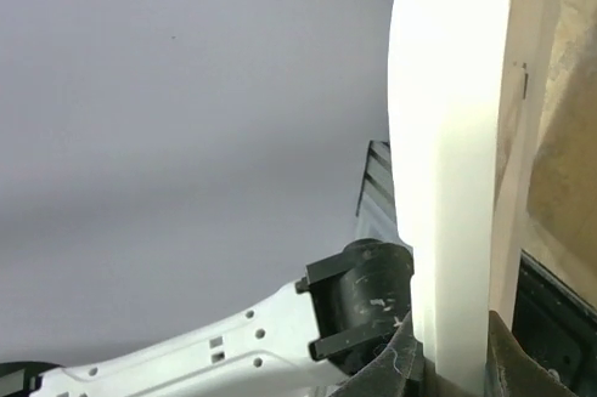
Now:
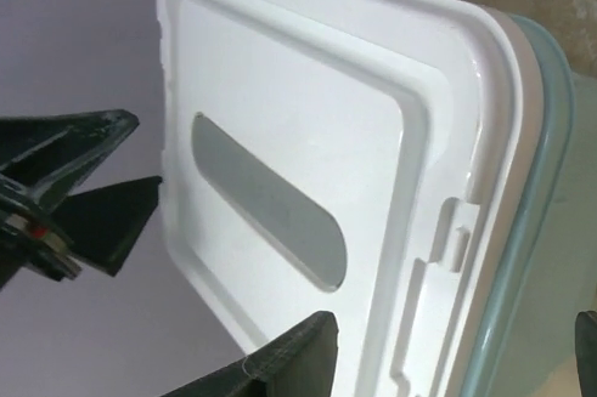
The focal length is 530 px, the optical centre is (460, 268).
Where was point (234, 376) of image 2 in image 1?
on the gripper
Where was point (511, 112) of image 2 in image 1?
out of view
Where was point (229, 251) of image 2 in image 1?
out of view
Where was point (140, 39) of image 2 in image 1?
out of view
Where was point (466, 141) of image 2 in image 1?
out of view
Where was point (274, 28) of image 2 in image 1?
out of view
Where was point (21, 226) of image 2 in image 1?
out of view
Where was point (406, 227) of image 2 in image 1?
out of view
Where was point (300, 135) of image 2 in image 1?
out of view
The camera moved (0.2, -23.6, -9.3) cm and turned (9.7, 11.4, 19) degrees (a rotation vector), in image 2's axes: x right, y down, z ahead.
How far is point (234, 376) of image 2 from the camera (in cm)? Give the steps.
Match in image 1: it moves with the camera, so can't triangulate
Estimated depth ≈ 9.7 cm
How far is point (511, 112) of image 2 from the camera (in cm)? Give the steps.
Match in image 1: out of view, so can't triangulate
Estimated depth ≈ 15.6 cm
